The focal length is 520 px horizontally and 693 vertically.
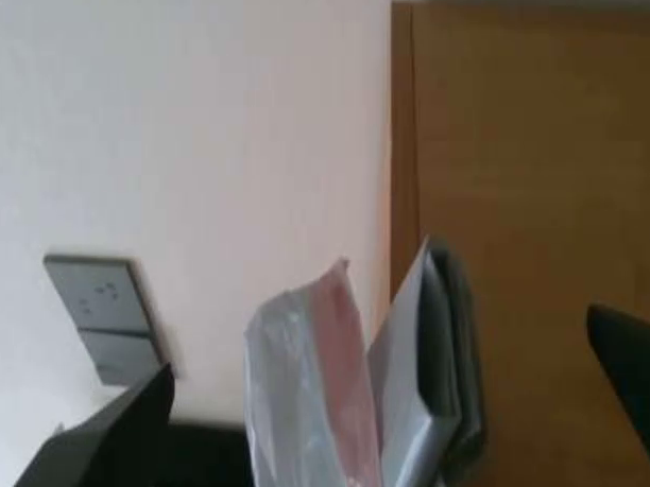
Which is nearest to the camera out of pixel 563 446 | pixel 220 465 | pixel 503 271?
pixel 563 446

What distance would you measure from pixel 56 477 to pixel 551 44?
0.976 feet

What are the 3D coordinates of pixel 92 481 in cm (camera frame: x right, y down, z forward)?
(-3.9, 3.0, 8.8)

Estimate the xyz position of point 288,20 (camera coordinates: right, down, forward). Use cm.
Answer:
(-2.2, -10.5, 33.0)

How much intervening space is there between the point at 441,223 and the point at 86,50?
0.270 metres

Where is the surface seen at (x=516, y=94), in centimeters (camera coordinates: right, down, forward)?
(10.2, -5.9, 27.3)

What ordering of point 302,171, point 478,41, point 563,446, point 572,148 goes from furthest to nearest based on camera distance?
point 302,171, point 478,41, point 572,148, point 563,446

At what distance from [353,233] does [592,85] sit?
0.209m

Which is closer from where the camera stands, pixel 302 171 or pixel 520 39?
pixel 520 39

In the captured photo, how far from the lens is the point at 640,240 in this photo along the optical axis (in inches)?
8.76

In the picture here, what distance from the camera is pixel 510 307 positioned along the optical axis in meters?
0.205

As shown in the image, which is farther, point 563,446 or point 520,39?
point 520,39

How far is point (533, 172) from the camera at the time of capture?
9.61 inches

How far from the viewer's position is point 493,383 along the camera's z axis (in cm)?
18.8

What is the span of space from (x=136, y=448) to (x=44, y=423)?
0.733 m

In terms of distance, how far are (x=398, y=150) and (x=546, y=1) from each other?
0.428 ft

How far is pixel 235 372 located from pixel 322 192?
0.833ft

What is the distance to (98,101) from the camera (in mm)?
388

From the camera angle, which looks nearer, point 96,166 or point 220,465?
point 96,166

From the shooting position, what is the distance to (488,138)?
0.841 ft

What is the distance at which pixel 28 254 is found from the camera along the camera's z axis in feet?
1.673

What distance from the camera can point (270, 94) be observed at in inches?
14.41

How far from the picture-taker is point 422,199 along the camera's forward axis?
235 mm
